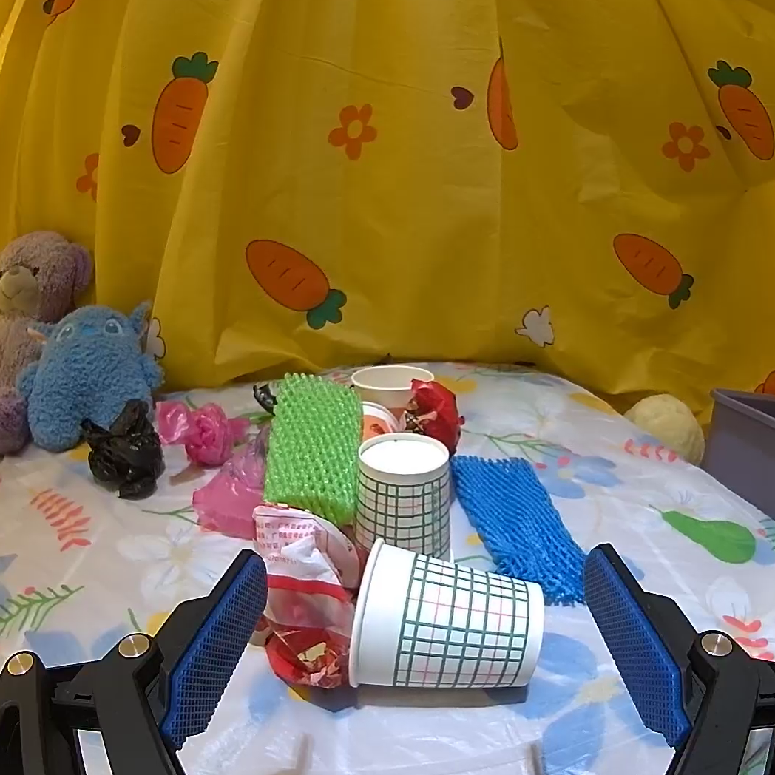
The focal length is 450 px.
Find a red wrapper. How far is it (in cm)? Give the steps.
Pixel: (434, 409)
Edges: (406, 408), (462, 423)
Span in the image = sqrt((462 - 406)**2 + (423 - 408)**2) = 58 px
True span ~ 4.1 cm
Distance from the camera = focal length * true span / span in the image = 450 * 4.1 / 58 = 31.8 cm
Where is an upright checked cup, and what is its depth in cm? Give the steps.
Pixel: (404, 493)
Edges: (357, 495), (453, 496)
Span in the image = sqrt((453 - 357)**2 + (496 - 495)**2) = 96 px
True span ~ 5.3 cm
Distance from the camera = focal length * true span / span in the image = 450 * 5.3 / 96 = 24.8 cm
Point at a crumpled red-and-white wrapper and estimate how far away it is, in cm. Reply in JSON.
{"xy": [305, 601], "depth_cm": 17.3}
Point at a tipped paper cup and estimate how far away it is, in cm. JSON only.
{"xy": [447, 622], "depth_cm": 16.9}
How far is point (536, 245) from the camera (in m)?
0.545
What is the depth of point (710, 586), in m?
0.244
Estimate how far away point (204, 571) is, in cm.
25.7
